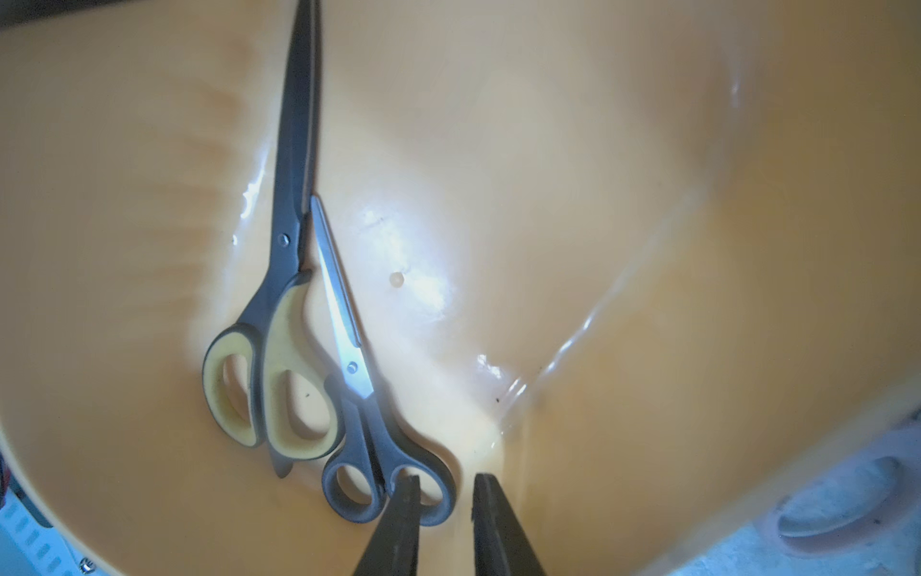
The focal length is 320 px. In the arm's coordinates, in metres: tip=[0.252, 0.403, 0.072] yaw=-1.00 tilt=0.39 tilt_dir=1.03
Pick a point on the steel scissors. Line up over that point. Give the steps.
Steel scissors: pixel (266, 339)
Where the gripper would land: (472, 407)
Error right in the image ~ -0.090 m
Error up in the image ~ 0.026 m
Image right, in the arm's axes = (cos(yaw), sin(yaw)) = (cos(-1.00), sin(-1.00)) = (0.540, -0.841)
Image up, in the arm's axes = (-sin(yaw), cos(yaw)) = (0.841, 0.540)
Move = error right * image right + error up * image up = -0.090 * (0.540, -0.841) + 0.026 * (0.841, 0.540) = (-0.027, 0.090) m
New position = tip + move = (0.252, 0.403) + (-0.027, 0.090) = (0.225, 0.493) m
Length of the move = sqrt((-0.027)**2 + 0.090**2) = 0.094 m
Already lined up (within 0.02 m)? 0.094 >= 0.02, so no
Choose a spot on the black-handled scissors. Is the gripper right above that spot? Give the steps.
Black-handled scissors: pixel (379, 449)
Where the gripper would land: (472, 407)
Error right in the image ~ -0.043 m
Error up in the image ~ -0.022 m
Image right, in the arm's axes = (cos(yaw), sin(yaw)) = (cos(-1.00), sin(-1.00)) = (0.540, -0.841)
Image up, in the arm's axes = (-sin(yaw), cos(yaw)) = (0.841, 0.540)
Move = error right * image right + error up * image up = -0.043 * (0.540, -0.841) + (-0.022) * (0.841, 0.540) = (-0.042, 0.024) m
New position = tip + move = (0.252, 0.403) + (-0.042, 0.024) = (0.210, 0.427) m
Length of the move = sqrt((-0.042)**2 + 0.024**2) = 0.048 m
Lined up (within 0.02 m)? 0.048 >= 0.02, so no
